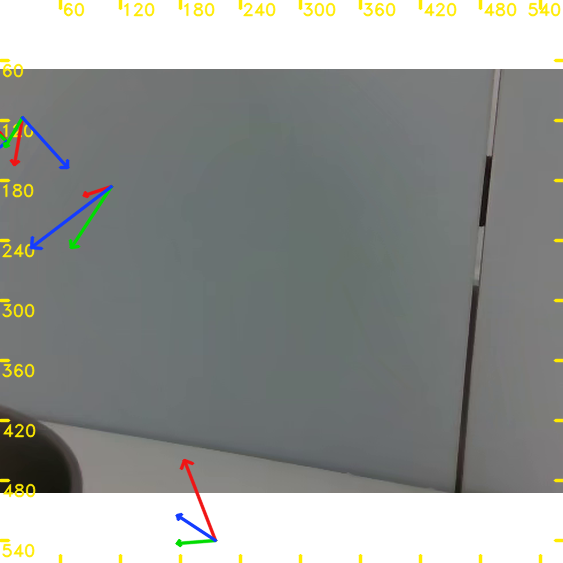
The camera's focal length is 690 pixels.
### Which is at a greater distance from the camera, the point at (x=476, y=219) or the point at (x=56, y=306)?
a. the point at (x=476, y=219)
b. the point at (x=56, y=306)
b.

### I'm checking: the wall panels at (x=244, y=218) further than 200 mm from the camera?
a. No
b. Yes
b.

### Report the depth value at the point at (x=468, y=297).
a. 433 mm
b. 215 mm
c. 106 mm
a.

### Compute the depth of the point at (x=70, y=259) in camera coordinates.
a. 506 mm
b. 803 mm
a.

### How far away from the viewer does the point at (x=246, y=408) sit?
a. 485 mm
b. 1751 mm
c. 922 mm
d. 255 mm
a.

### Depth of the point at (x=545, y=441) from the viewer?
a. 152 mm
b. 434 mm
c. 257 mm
b.

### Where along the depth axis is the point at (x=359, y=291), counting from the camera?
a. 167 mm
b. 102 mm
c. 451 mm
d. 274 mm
c.

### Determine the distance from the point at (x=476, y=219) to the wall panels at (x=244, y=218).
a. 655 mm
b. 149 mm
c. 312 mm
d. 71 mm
b.

